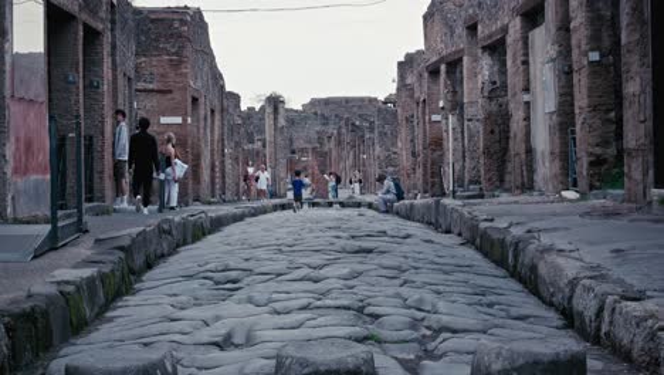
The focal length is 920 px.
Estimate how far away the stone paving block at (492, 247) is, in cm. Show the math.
Edges: (501, 227), (501, 267)
True span ≈ 32.8 cm
Span in pixels = 267 - 227 = 40 px
Distance = focal length × true span / span in pixels = 920 × 32.8 / 40 = 754.4 cm
